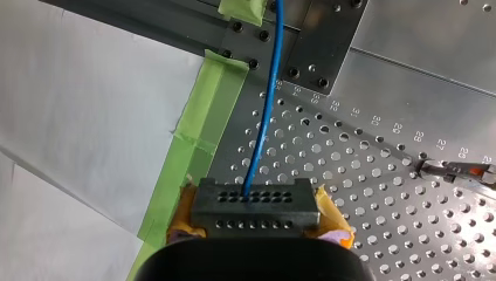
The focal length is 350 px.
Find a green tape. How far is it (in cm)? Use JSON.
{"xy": [250, 14], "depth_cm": 35.8}
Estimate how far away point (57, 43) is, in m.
0.419
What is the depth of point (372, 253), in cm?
33.2
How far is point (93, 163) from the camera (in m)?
0.406
